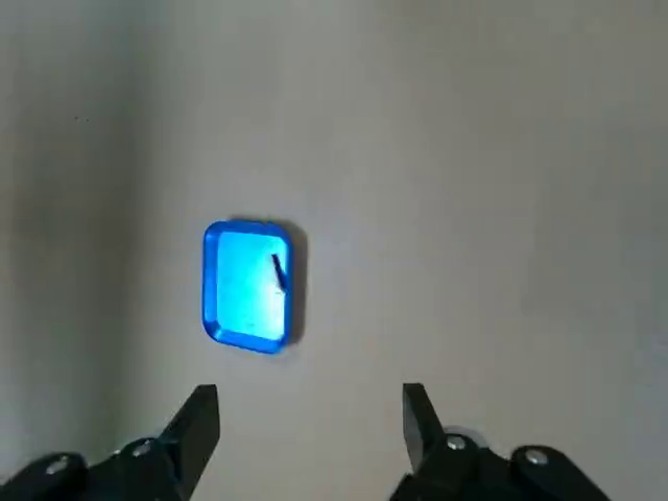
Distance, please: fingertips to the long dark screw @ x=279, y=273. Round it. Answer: roughly 18cm
